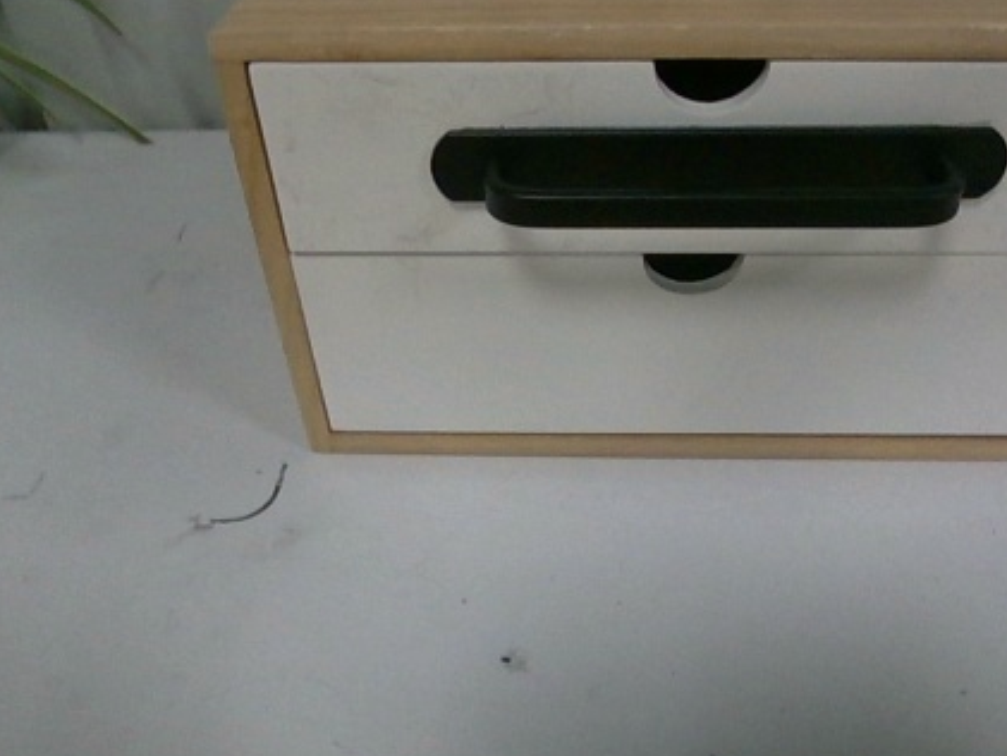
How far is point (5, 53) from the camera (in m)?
0.643
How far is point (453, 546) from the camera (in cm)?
39.7
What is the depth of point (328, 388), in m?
0.419
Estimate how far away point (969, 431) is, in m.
0.413
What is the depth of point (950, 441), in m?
0.421
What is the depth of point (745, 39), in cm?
31.7
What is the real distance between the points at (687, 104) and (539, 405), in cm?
14.1
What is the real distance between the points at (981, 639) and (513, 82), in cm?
29.3
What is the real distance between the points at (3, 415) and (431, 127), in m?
0.294
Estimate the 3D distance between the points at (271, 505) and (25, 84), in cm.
40.8
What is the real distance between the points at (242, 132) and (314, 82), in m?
0.035
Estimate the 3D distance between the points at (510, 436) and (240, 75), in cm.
19.7
